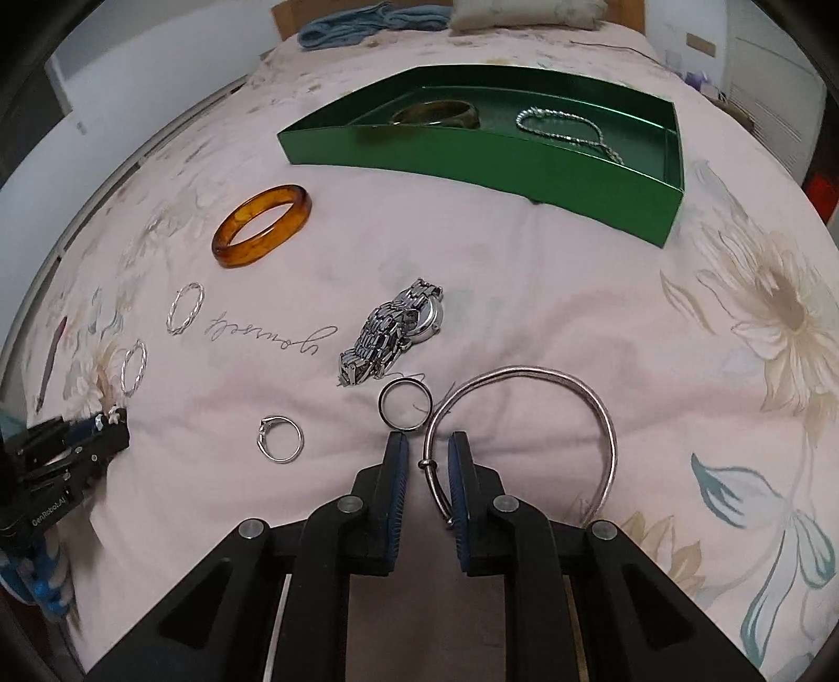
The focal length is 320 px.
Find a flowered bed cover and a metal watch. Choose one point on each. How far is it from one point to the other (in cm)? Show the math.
Flowered bed cover: pixel (577, 294), depth ≈ 11.7 cm
Metal watch: pixel (394, 331), depth ≈ 12.3 cm
Offset across the image ≈ 7.4 cm
Depth offset = 12.3 − 11.7 = 0.6 cm
Total distance = √(offset across the image² + depth offset²) = √(7.4² + 0.6²) = 7.4 cm
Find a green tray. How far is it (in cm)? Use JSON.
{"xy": [472, 158], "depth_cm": 15.1}
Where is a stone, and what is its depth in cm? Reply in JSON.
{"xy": [281, 439], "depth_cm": 11.1}
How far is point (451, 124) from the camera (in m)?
0.195
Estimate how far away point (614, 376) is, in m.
0.098
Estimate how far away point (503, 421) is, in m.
0.100
